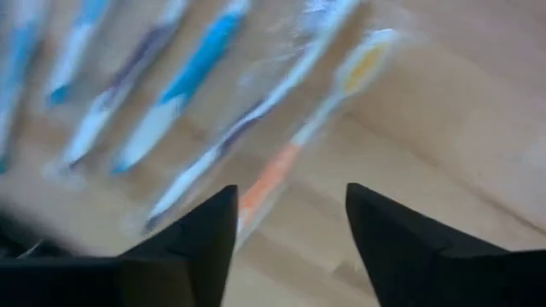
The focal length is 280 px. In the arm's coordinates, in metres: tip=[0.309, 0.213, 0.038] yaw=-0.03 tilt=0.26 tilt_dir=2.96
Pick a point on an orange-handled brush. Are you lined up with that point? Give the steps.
Orange-handled brush: pixel (281, 170)
Spot straight below the gripper: (313, 156)
Gap right in the image ≈ -0.018 m
Gap up in the image ≈ -0.010 m
Image right, in the arm's axes = (cos(yaw), sin(yaw)) = (cos(-0.03), sin(-0.03)) = (1.000, -0.030)
Image up, in the arm's axes = (-sin(yaw), cos(yaw)) = (0.030, 1.000)
Move = gap right × image right + gap up × image up = -0.018 × (1.000, -0.030) + (-0.010) × (0.030, 1.000) = (-0.018, -0.009) m
New position = tip + move = (0.309, 0.213) + (-0.018, -0.009) = (0.291, 0.204) m
Length of the move = √((-0.018)² + (-0.009)²) = 0.02012 m
Lined up (within 0.02 m)? 0.02012 ≥ 0.02, so no
